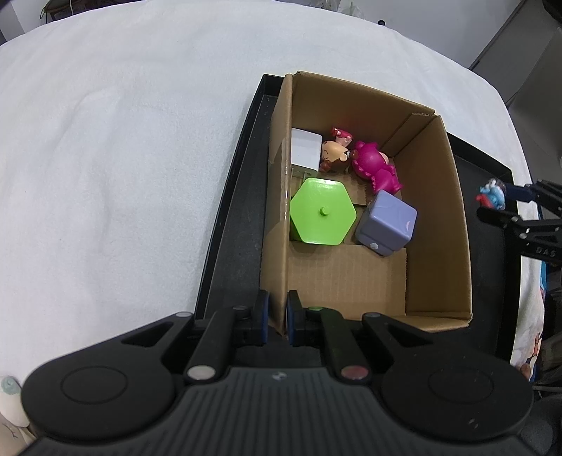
Point to the scale. Don't guess: give unknown if it isn't shown. unknown
Where in the image do you see the green hexagonal block, and how far from the camera (in mm)? Don't guess: give unknown if it isn't shown. (321,214), 202 mm
Where in the image can you see a purple cube? Don't guess: give unknown if it isn't shown. (386,222)
Give a pixel on the open cardboard box, and its distance along the optical axis in mm. Don't guess: give unknown if it isn't shown. (453,224), 182 mm
